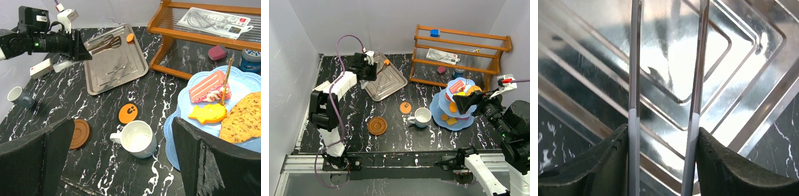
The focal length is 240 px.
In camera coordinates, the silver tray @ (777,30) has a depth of 257 mm.
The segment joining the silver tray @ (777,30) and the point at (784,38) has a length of 12 mm.
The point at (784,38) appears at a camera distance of 258 mm.
